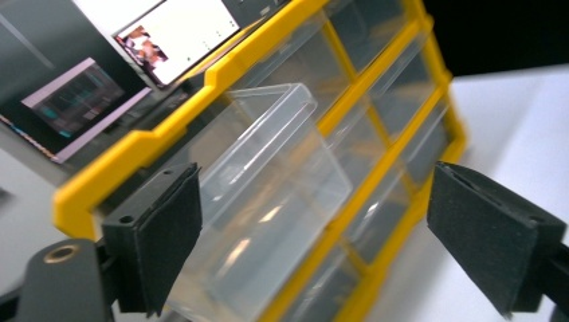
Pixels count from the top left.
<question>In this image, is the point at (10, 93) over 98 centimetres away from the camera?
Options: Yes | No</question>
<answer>Yes</answer>
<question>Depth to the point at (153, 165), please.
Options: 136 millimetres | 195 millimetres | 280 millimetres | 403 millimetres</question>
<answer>195 millimetres</answer>
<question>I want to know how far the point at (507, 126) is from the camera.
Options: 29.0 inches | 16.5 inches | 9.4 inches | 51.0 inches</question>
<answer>16.5 inches</answer>
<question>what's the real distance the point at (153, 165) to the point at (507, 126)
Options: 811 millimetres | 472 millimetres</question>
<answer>472 millimetres</answer>
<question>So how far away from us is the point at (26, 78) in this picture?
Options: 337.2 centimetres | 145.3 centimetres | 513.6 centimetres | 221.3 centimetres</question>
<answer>145.3 centimetres</answer>
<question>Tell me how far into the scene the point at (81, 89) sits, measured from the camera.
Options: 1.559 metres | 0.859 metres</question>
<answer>1.559 metres</answer>
